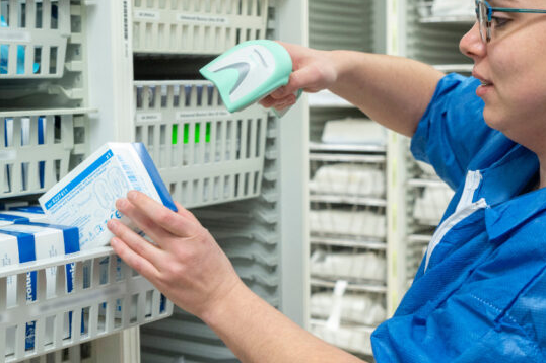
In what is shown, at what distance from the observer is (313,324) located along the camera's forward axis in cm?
354

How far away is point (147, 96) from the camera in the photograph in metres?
1.79

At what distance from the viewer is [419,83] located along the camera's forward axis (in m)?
1.90

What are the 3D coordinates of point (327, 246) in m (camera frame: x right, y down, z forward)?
(0.20, 0.25, 3.57)

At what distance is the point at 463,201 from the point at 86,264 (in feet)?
1.94

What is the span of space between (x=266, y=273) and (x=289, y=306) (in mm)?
93

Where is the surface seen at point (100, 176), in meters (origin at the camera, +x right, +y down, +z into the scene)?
(-0.24, -0.01, 1.35)

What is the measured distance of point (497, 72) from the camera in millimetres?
1333

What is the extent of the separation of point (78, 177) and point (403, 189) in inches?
80.9

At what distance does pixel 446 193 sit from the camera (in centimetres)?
319

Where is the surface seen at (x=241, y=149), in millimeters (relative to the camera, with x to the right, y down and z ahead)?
(-68, -68, 2049)

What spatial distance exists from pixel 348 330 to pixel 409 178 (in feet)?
1.92

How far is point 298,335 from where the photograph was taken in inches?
52.0

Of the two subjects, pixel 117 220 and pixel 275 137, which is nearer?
pixel 117 220

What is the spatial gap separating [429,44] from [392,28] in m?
0.23

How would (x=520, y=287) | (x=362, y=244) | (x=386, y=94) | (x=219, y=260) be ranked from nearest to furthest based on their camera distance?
1. (x=520, y=287)
2. (x=219, y=260)
3. (x=386, y=94)
4. (x=362, y=244)

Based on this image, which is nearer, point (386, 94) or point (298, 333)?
point (298, 333)

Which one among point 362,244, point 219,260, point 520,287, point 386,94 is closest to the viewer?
point 520,287

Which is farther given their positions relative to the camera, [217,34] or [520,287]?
[217,34]

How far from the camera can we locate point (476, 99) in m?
1.76

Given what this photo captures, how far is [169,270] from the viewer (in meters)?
1.33

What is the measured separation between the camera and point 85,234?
1.38 metres

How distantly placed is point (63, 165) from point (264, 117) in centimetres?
57
